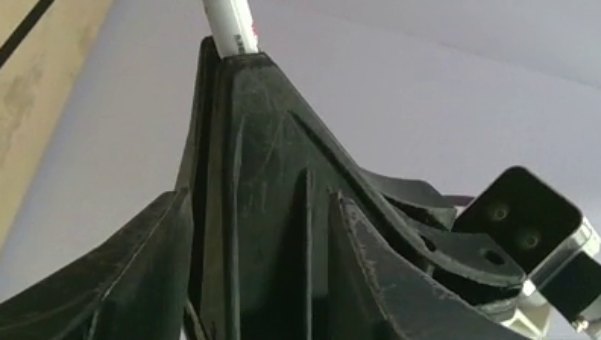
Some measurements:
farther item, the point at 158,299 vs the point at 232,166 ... the point at 232,166
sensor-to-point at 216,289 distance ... 169 mm
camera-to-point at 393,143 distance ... 971 mm
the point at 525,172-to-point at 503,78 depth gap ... 745 mm
